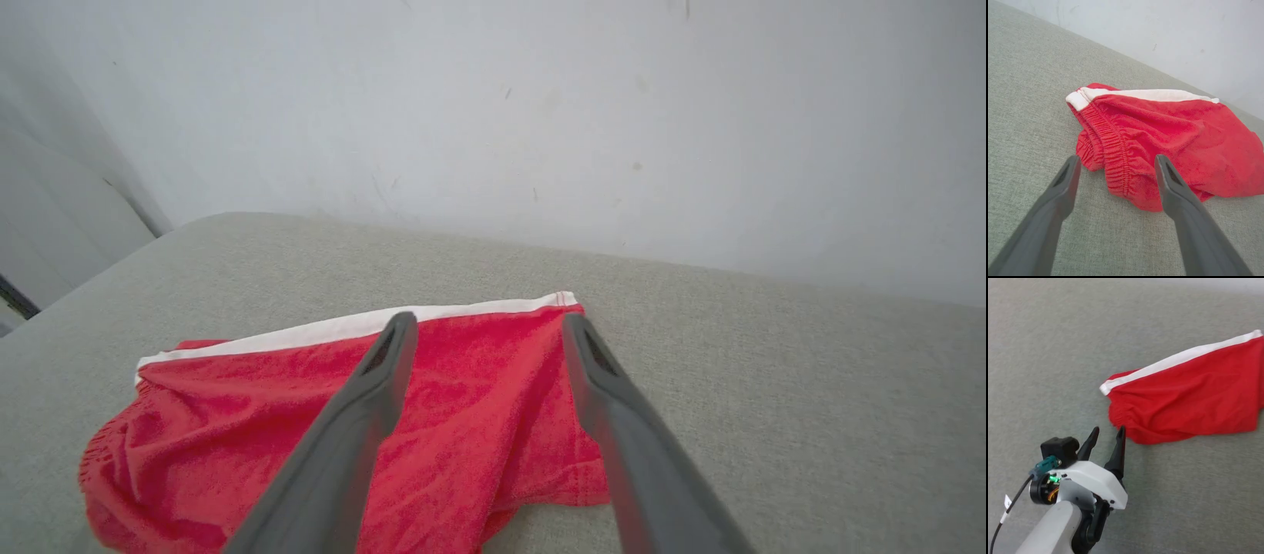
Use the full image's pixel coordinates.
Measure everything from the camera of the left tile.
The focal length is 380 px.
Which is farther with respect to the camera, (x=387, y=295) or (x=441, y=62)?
(x=441, y=62)

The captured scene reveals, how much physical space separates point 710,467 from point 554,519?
9.2 cm

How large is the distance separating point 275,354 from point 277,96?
47.7 cm

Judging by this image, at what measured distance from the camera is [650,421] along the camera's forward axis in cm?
7.2

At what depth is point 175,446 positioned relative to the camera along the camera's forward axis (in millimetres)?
201

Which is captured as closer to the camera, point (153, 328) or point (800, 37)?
point (800, 37)

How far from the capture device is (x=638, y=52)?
0.362 m

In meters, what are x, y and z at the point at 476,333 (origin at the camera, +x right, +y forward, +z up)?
(-0.010, 0.281, -0.043)

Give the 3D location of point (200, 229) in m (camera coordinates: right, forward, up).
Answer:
(-0.428, 0.552, 0.068)

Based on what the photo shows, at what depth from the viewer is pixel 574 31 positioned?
1.215ft

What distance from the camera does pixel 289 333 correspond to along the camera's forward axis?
293mm

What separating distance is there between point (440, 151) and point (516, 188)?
11.4 centimetres

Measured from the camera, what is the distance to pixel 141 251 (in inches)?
20.20

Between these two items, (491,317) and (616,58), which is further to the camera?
(616,58)

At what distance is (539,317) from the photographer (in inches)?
11.13

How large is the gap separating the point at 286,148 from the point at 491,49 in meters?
0.397

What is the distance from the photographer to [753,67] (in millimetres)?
335
